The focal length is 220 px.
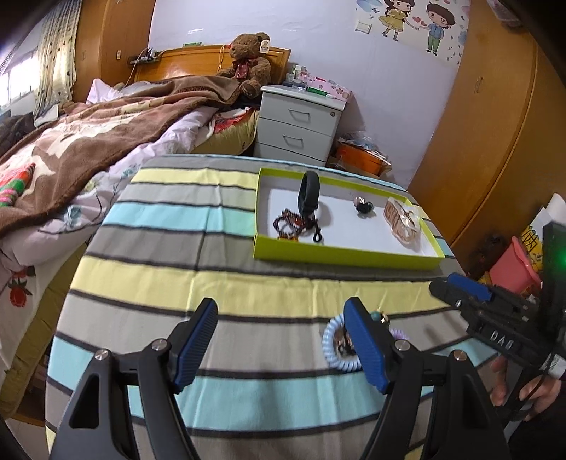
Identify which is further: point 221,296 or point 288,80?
point 288,80

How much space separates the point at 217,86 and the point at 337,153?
2.522 feet

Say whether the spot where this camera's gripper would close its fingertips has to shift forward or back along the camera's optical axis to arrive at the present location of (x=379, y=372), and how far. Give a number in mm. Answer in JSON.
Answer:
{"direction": "back", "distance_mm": 65}

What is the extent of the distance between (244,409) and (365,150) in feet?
4.533

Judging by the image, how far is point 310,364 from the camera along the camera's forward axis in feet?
0.544

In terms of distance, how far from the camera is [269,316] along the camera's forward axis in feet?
0.628

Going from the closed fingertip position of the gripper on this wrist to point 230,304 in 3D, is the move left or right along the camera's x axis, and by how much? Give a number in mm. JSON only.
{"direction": "left", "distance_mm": 45}

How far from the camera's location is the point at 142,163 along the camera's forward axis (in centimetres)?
44.1

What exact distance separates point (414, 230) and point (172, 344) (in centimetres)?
32.3

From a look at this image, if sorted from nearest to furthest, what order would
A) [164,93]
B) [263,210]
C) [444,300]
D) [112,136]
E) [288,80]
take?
[444,300], [263,210], [112,136], [164,93], [288,80]

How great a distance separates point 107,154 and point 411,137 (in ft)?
5.255

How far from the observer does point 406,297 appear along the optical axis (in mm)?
235

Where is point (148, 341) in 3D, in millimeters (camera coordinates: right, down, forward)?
(-113, 84, 147)

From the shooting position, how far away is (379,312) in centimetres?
20.0

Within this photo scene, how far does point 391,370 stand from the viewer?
6.4 cm

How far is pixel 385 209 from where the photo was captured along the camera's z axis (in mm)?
345

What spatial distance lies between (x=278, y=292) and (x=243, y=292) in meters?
0.034

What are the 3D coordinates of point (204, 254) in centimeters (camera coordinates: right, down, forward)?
(-8.1, 1.2, 22.4)

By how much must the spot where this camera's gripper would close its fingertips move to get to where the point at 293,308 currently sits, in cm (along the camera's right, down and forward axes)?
(1.3, 2.8, 7.1)

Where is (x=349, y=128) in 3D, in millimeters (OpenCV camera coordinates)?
(463, -765, 1247)

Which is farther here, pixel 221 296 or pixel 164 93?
pixel 164 93

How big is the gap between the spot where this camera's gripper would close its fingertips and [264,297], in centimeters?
7.7

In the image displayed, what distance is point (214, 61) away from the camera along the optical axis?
1.103 m

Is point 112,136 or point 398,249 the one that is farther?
point 112,136

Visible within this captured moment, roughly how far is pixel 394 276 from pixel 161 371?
275 millimetres

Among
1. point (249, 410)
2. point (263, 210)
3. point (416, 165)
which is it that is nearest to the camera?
point (249, 410)

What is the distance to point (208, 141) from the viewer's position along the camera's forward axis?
2.457 ft
